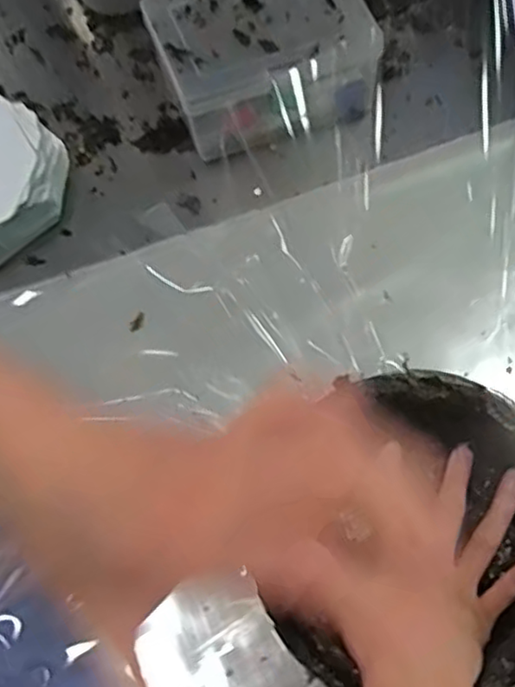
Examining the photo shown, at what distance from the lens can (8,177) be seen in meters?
0.576

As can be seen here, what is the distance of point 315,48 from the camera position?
0.598 meters

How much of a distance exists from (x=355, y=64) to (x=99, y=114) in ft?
0.786

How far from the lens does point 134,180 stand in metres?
0.646

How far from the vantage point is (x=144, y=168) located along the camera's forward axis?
65.5 cm

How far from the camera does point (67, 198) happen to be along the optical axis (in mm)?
636

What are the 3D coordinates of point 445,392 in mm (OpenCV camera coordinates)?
(118, 32, 404)

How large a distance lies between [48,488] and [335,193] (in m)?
0.445

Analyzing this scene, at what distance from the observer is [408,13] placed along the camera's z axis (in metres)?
0.721

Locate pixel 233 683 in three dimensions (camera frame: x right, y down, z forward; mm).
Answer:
(-17, 242, 440)

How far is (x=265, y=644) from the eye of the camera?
0.445m

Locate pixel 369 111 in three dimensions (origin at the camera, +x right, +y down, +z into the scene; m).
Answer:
(0.109, -0.210, 0.659)

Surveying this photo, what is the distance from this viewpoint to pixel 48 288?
59.9cm

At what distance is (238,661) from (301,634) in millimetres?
133

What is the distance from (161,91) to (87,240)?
0.177 meters

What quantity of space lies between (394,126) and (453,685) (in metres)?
0.513

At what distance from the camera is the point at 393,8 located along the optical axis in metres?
0.722
